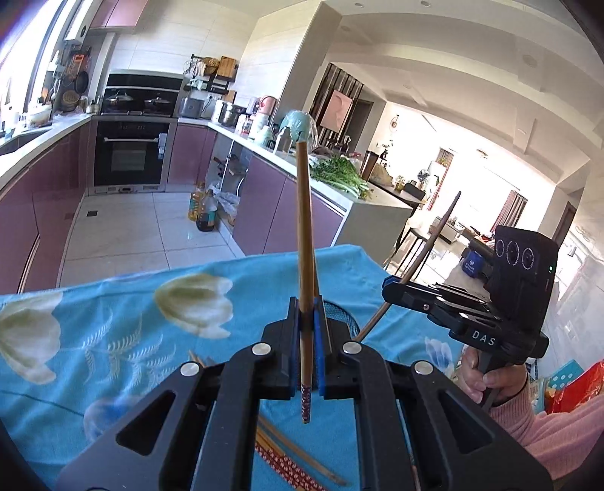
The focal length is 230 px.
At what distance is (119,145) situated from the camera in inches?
58.68

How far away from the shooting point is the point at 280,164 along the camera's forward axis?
1137 mm

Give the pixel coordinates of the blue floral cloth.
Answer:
(113,340)

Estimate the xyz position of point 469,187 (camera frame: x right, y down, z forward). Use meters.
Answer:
(4.111, -1.406, 4.598)

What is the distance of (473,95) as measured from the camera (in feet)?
6.461

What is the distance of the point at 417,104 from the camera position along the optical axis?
3.572m

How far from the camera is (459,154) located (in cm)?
467.4

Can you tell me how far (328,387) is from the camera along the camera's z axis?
0.215 feet

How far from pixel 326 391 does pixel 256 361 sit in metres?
0.026

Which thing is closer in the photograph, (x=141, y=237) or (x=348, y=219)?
(x=348, y=219)

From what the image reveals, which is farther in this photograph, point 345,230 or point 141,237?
point 141,237

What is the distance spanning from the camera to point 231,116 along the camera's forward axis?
1818mm

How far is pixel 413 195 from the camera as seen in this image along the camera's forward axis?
2608 millimetres

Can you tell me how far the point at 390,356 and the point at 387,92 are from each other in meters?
5.040

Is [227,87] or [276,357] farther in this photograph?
[227,87]

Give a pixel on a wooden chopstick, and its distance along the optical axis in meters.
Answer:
[304, 234], 0.110 meters

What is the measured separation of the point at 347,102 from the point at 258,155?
304.7cm

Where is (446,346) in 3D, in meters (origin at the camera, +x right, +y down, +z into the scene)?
(0.324, 0.233, 0.421)

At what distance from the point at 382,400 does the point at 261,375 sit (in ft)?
0.135
